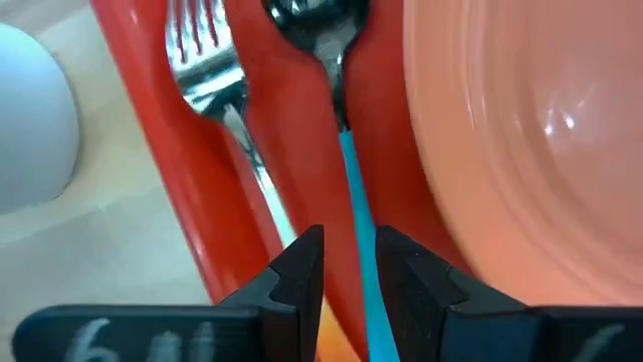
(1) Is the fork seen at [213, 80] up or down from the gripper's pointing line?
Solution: Up.
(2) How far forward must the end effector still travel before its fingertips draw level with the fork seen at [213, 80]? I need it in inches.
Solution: 1.2 in.
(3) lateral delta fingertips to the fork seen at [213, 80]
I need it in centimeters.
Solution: Left: 5.2 cm.
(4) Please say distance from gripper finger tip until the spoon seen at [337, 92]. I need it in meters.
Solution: 0.058 m.
